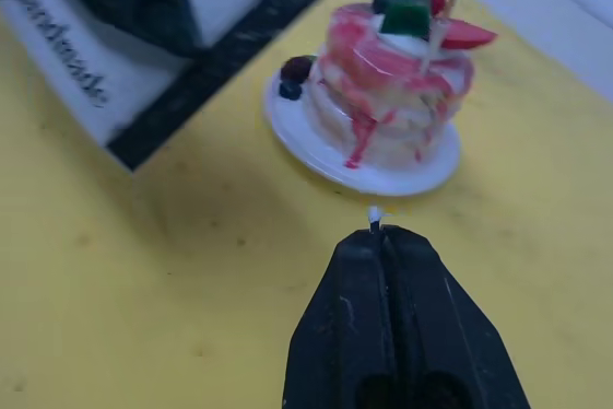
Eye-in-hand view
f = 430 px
### Is the glossy pink cake seen at (x=381, y=112)'s width under 4.1 cm?
a. Yes
b. No
b. No

### From this vantage point, how far off is the glossy pink cake seen at (x=381, y=112)?
a. 12.0 cm
b. 20.6 cm
b. 20.6 cm

